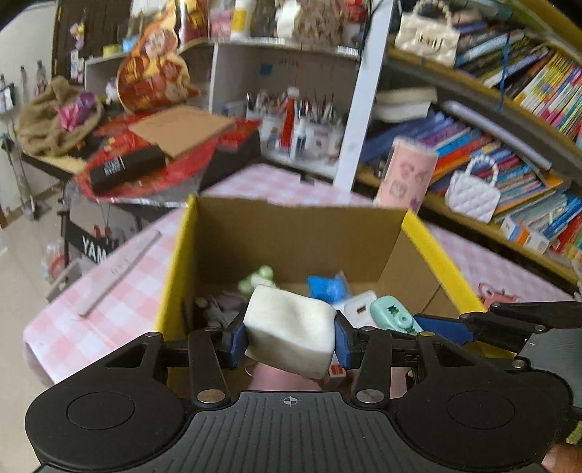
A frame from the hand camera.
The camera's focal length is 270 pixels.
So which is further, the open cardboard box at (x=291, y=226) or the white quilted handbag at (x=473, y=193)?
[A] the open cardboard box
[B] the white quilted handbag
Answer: B
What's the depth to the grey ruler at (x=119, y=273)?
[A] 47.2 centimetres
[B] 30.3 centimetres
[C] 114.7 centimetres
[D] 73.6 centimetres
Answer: B
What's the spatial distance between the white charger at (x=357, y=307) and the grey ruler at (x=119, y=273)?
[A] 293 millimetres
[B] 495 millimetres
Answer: A
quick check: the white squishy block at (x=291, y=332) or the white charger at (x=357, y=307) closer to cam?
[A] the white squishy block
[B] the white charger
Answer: A
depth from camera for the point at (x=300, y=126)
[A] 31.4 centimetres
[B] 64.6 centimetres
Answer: B
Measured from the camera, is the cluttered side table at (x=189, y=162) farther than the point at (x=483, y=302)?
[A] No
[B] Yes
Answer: B
